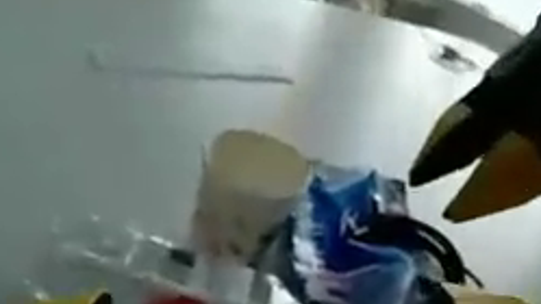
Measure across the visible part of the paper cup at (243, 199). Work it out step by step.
True span ≈ 5.1 cm
Endpoints: (202, 179), (282, 219)
Apparent span = √((282 - 202)² + (219 - 179)²) = 89 px
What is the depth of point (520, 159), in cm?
16.3
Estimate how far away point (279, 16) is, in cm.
103.4
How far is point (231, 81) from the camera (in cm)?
59.7
